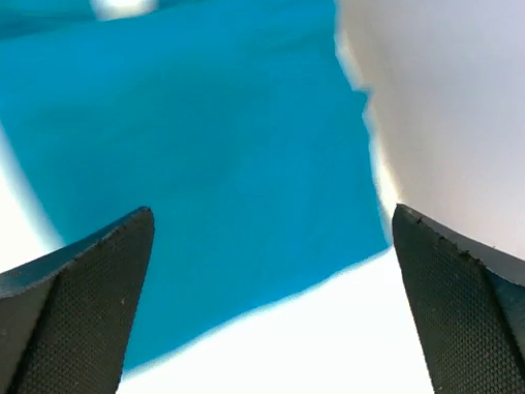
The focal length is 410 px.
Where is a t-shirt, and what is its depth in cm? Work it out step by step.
Pixel: (201, 103)
Opposite edges: (31, 186), (335, 45)
Size in the image = √((335 − 31)² + (186 − 45)²) = 335 px
Physical size ≈ 21.1 cm
Distance from the camera = focal length × physical size ÷ size in the image = 410 × 21.1 ÷ 335 = 25.8 cm
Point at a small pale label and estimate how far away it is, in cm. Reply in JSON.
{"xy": [125, 0], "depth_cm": 24.6}
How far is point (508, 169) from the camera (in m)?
0.234
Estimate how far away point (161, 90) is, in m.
0.246
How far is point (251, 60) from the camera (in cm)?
26.4
